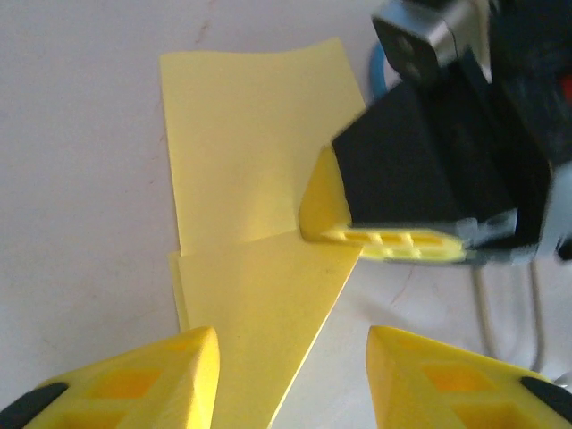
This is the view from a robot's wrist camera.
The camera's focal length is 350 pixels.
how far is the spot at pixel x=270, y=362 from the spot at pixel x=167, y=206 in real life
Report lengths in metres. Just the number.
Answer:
0.083
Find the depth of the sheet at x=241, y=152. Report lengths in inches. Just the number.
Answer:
7.1
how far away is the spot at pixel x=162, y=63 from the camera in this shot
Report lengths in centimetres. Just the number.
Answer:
17.4
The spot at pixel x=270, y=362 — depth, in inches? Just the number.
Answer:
6.0
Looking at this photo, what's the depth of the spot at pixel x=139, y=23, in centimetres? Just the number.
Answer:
17.5
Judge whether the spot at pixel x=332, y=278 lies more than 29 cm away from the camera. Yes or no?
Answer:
no
